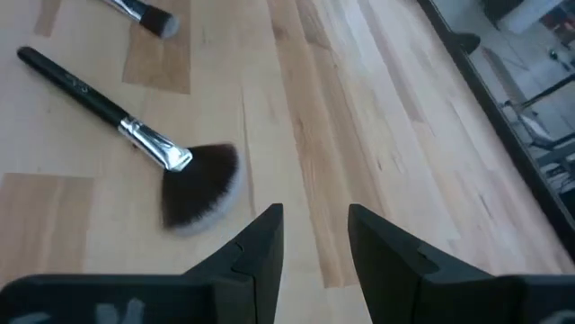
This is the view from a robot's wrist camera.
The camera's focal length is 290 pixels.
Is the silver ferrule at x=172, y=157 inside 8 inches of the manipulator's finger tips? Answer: yep
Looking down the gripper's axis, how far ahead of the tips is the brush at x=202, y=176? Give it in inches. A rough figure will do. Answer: ~3 inches
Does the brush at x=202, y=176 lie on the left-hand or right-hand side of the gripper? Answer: left
